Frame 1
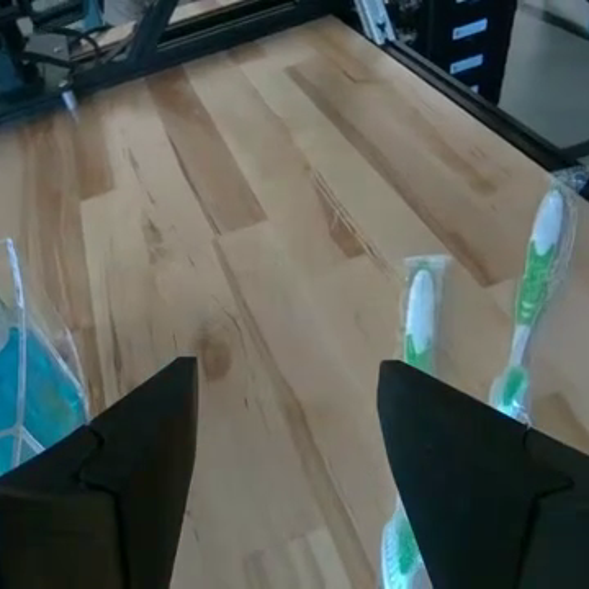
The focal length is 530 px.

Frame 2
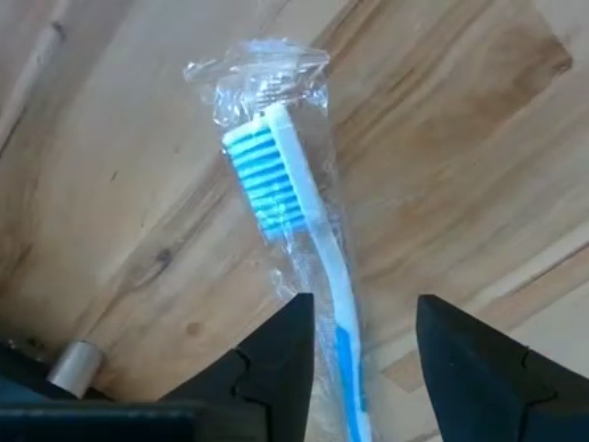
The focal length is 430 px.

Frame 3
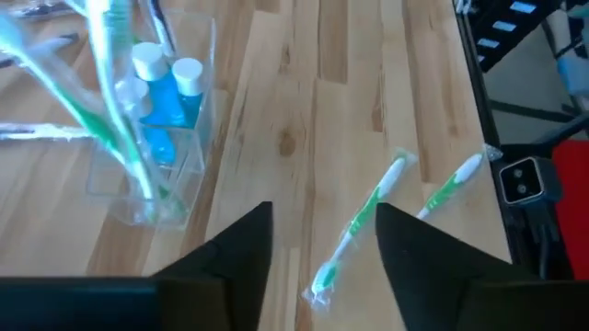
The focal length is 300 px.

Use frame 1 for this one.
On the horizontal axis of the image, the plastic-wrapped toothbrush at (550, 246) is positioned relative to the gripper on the right.
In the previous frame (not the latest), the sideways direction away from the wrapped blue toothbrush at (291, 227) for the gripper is right.
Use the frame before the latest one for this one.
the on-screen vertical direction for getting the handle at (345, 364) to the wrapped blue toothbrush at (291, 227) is up
